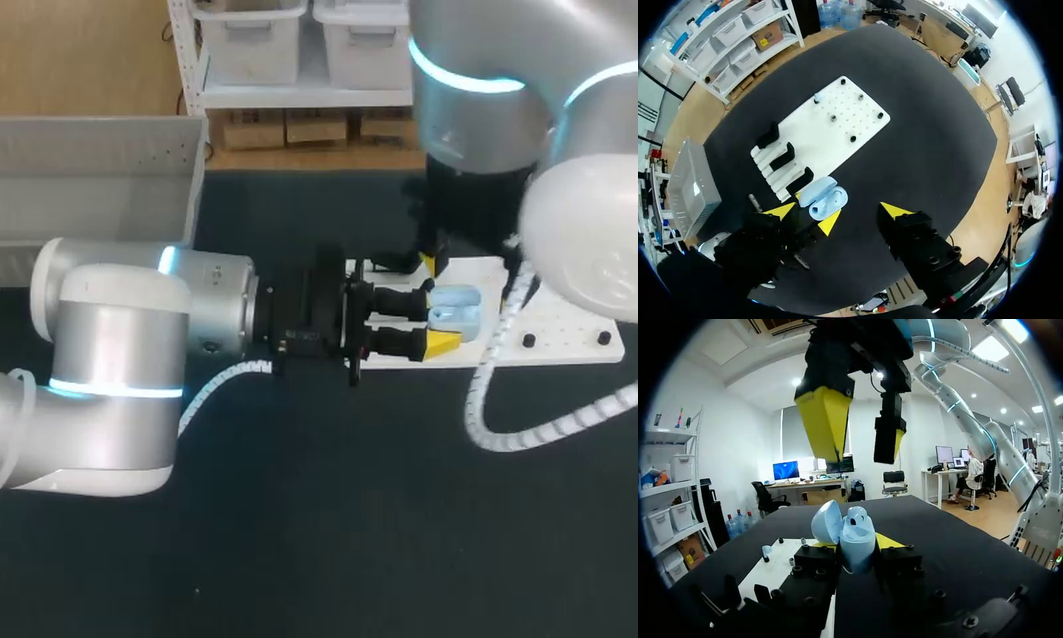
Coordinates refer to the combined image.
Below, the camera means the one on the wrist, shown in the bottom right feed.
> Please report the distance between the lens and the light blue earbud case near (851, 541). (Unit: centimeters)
8.6 centimeters
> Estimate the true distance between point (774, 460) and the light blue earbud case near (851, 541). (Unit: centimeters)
333.5 centimeters
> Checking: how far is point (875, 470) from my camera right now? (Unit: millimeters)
2794 millimeters
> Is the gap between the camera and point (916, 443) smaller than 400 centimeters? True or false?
true
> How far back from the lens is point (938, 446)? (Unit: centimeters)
233.3 centimeters
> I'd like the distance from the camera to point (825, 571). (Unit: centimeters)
6.6 centimeters
